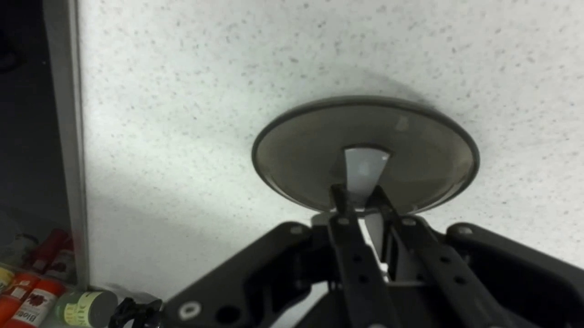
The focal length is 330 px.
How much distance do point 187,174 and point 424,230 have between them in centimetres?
16.1

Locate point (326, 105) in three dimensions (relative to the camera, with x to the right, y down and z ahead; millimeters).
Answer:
(15, -27, 155)

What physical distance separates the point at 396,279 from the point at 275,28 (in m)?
0.111

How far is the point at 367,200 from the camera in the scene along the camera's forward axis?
0.166 metres

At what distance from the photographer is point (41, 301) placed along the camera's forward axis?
1.438 ft

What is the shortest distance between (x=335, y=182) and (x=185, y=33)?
0.347ft

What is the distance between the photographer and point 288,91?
0.163 meters

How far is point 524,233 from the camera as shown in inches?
8.26

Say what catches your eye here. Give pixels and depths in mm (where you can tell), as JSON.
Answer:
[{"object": "speckled counter", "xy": [182, 114], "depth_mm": 187}, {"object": "dark glass lid", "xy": [424, 150]}]

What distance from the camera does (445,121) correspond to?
0.490 ft

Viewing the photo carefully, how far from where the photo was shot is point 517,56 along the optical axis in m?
0.131

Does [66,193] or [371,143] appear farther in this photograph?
[66,193]

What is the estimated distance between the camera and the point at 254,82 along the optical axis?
163 mm

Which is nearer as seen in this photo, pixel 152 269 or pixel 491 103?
pixel 491 103

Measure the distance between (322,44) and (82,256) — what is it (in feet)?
1.158

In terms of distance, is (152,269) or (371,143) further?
(152,269)

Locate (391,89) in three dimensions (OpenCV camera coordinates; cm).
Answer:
(4.5, -3.4, 15.2)

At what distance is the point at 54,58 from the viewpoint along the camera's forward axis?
169 millimetres
